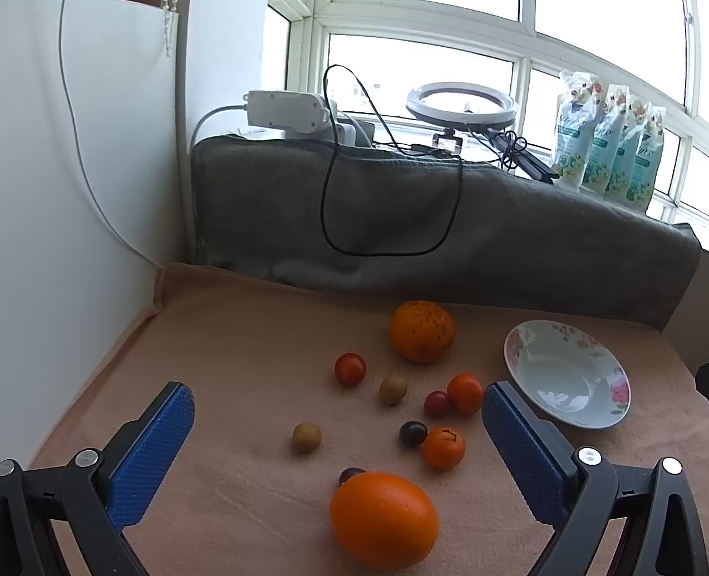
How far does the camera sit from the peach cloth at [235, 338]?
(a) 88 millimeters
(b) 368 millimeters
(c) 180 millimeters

b

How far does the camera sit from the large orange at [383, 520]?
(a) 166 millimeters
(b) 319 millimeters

a

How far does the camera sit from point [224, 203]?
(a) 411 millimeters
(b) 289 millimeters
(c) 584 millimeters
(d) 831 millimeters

a

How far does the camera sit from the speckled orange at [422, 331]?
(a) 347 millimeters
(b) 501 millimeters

a

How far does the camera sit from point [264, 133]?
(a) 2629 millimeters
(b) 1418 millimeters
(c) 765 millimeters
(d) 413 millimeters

d

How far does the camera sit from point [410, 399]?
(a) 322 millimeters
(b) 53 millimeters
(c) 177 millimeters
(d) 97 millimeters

a

